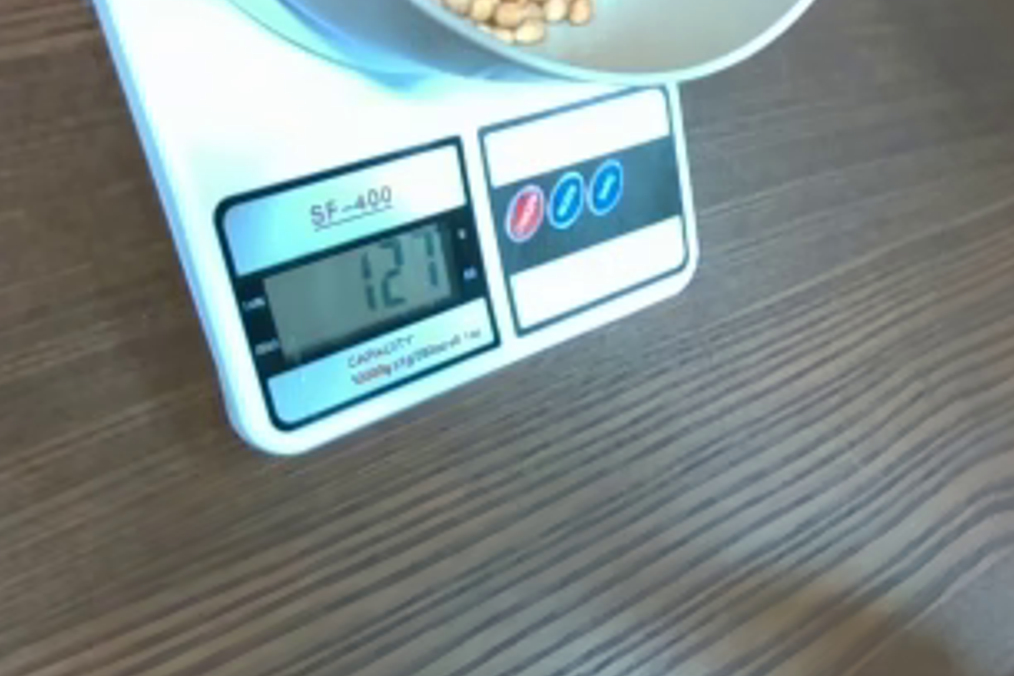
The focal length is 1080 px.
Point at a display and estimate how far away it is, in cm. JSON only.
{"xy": [342, 293], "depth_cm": 25.5}
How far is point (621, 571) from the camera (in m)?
0.337
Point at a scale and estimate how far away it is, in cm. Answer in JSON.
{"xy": [432, 220], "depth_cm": 26.7}
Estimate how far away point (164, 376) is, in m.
0.251
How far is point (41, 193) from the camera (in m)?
0.232
